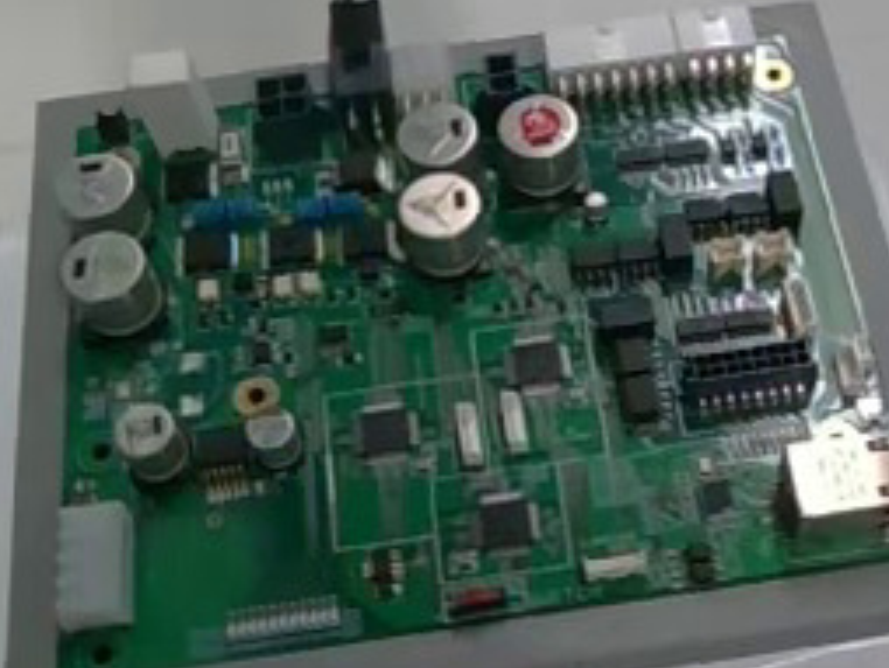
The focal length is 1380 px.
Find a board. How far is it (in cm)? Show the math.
Position in the image: (687, 354)
Edge pixels: (67, 395), (857, 284)
Size in pixels = √((857 - 67)² + (395 - 284)²) = 798 px
Actual size ≈ 17.0 cm
Distance = focal length × actual size / size in pixels = 1380 × 17.0 / 798 = 29.4 cm
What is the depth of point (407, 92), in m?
0.315
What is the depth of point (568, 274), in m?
0.302
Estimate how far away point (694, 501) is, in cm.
27.8
